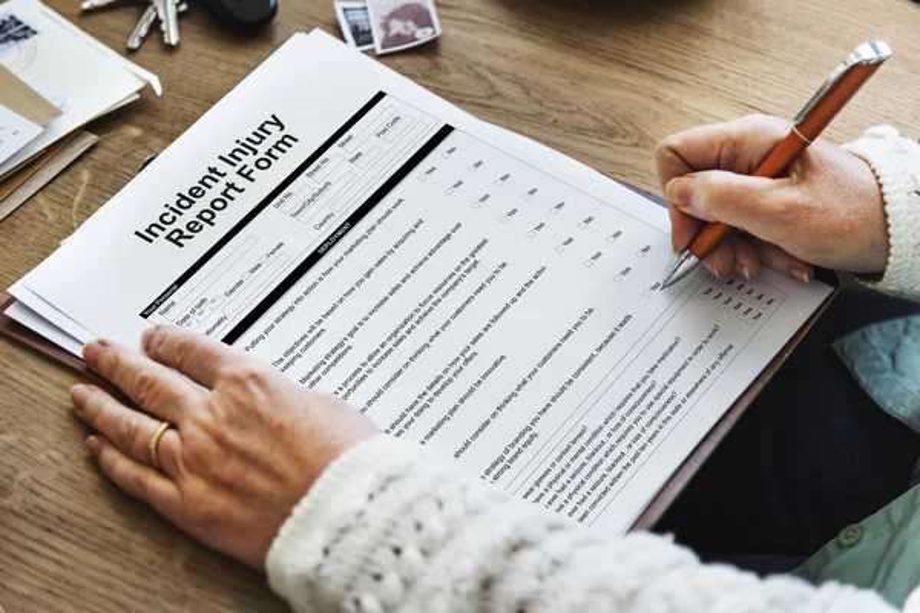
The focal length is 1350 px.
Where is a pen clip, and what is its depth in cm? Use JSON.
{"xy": [848, 65], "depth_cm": 52.6}
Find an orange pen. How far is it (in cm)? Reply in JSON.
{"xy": [793, 141], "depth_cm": 56.2}
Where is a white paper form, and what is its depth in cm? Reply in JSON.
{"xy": [431, 284], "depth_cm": 57.5}
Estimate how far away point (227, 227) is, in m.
0.589
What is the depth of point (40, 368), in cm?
56.3
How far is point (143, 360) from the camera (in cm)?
54.9
